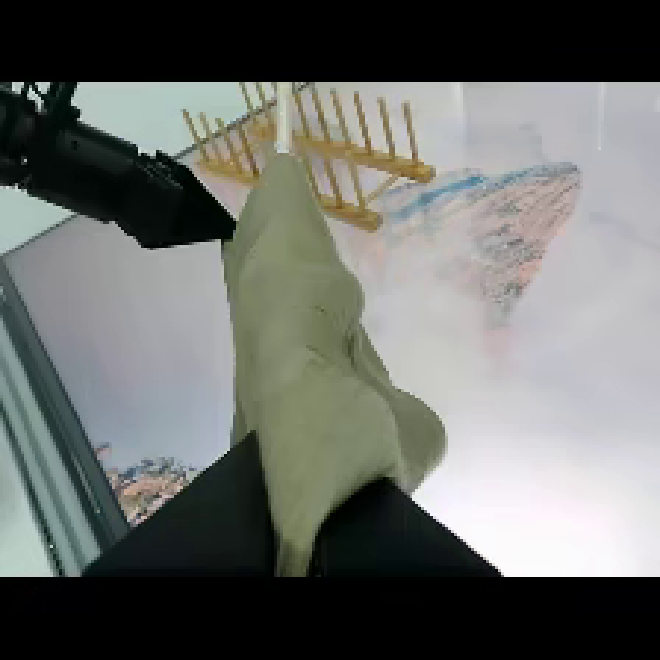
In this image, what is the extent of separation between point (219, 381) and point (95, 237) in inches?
15.68

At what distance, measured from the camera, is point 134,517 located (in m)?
0.615

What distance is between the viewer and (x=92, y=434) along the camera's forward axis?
0.704m

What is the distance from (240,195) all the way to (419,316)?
0.373 meters

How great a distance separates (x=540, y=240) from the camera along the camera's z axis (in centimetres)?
69.7

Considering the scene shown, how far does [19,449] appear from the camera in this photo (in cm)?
72.0

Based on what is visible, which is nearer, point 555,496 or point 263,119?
point 555,496

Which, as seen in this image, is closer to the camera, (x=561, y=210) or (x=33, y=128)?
(x=33, y=128)

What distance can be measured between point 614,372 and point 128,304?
1.798 feet

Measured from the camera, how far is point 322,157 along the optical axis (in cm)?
92.6

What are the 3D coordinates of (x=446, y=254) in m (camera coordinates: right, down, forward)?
(0.172, -0.118, 0.725)

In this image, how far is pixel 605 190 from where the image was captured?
71.9 centimetres

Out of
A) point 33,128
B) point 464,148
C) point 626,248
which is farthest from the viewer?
point 464,148

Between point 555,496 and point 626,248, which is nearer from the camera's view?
point 555,496

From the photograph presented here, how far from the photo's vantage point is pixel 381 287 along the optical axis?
72.1 cm

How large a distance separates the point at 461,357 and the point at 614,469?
6.59 inches

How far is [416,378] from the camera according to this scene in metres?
0.623

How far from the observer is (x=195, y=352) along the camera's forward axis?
73.9cm

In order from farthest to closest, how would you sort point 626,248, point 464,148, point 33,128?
point 464,148 → point 626,248 → point 33,128

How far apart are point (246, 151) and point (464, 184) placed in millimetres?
336

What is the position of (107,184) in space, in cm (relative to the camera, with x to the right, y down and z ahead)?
(-13.0, -13.1, 49.2)

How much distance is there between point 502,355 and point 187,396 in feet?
1.025

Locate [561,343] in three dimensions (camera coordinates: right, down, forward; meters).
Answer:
(0.244, -0.019, 0.601)
